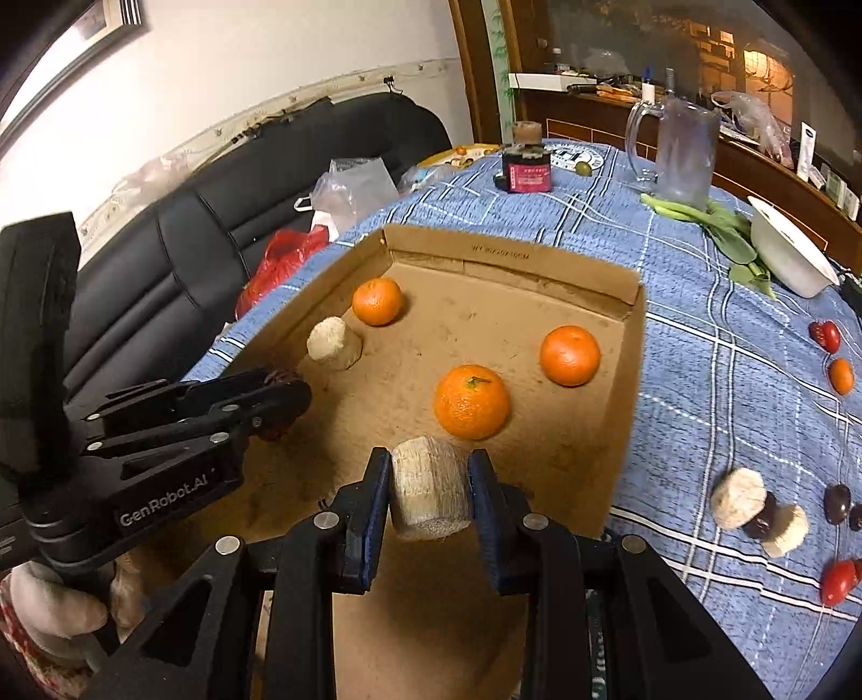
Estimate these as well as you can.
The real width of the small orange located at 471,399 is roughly 4 cm.
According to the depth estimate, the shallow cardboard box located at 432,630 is 11 cm from the camera.
